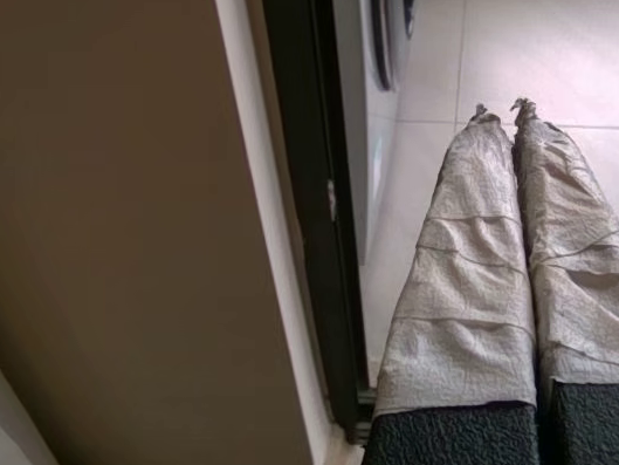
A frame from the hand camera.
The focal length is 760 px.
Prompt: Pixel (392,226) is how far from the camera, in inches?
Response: 60.6 in

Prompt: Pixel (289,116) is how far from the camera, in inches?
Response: 27.8 in

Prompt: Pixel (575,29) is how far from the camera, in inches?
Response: 79.0 in

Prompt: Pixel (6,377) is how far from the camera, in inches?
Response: 37.5 in

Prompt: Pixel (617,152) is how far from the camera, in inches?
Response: 62.3 in

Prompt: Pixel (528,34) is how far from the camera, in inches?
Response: 79.2 in

